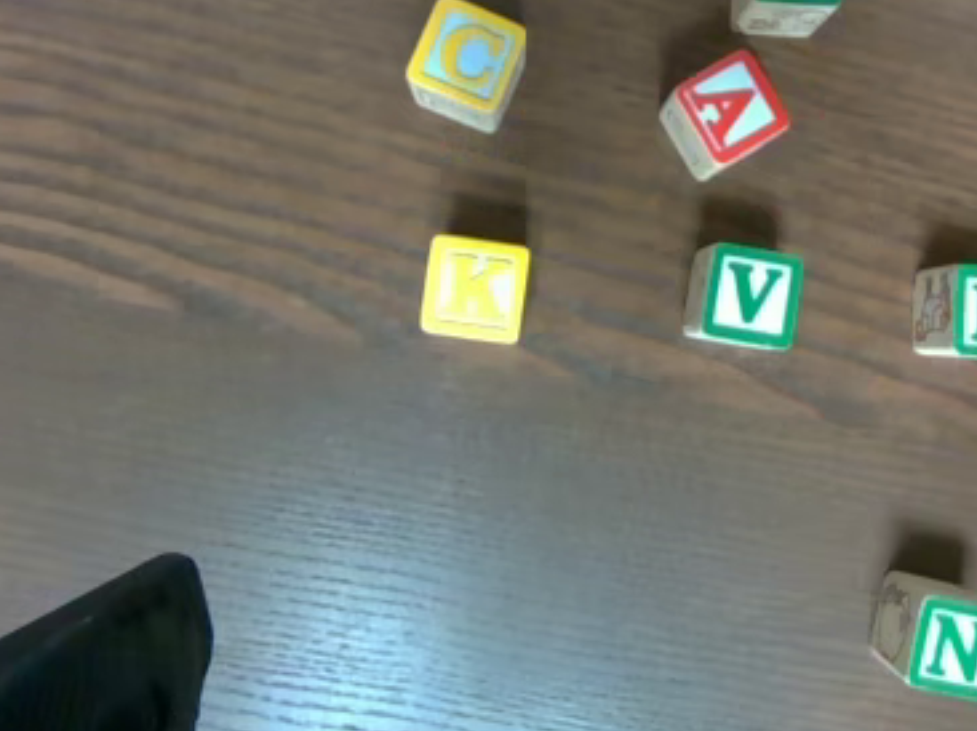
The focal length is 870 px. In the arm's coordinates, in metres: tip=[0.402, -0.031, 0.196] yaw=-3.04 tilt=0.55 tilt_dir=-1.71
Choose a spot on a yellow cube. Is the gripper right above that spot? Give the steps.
Yellow cube: at (471, 49)
Where the gripper would land: (527, 443)
Gap right in the image ≈ -0.022 m
Gap up in the image ≈ 0.123 m
Image right, in the arm's axes = (cos(yaw), sin(yaw)) = (cos(-3.04), sin(-3.04)) = (-0.995, -0.101)
Image up, in the arm's axes = (-sin(yaw), cos(yaw)) = (0.101, -0.995)
Move = gap right · image right + gap up · image up = -0.022 · (-0.995, -0.101) + 0.123 · (0.101, -0.995) = (0.034, -0.120) m
Goal = tip + move = (0.402, -0.031) + (0.034, -0.120) = (0.436, -0.151) m
Length of the move = √(0.034² + (-0.120)²) = 0.125 m
Lined up (within 0.02 m)? 0.125 ≥ 0.02, so no
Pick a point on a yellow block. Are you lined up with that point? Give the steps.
Yellow block: at (479, 270)
Where the gripper would land: (527, 443)
Gap right in the image ≈ -0.018 m
Gap up in the image ≈ 0.055 m
Image right, in the arm's axes = (cos(yaw), sin(yaw)) = (cos(-3.04), sin(-3.04)) = (-0.995, -0.101)
Image up, in the arm's axes = (-sin(yaw), cos(yaw)) = (0.101, -0.995)
Move = gap right · image right + gap up · image up = -0.018 · (-0.995, -0.101) + 0.055 · (0.101, -0.995) = (0.023, -0.053) m
Goal = tip + move = (0.402, -0.031) + (0.023, -0.053) = (0.425, -0.084) m
Length of the move = √(0.023² + (-0.053)²) = 0.058 m
Lined up (within 0.02 m)? 0.058 ≥ 0.02, so no
